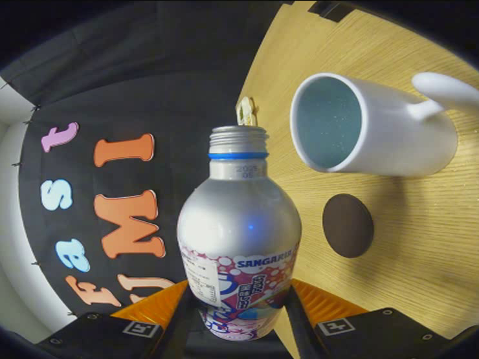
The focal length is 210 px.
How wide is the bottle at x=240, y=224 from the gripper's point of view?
6 centimetres
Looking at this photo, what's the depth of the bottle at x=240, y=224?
8 centimetres
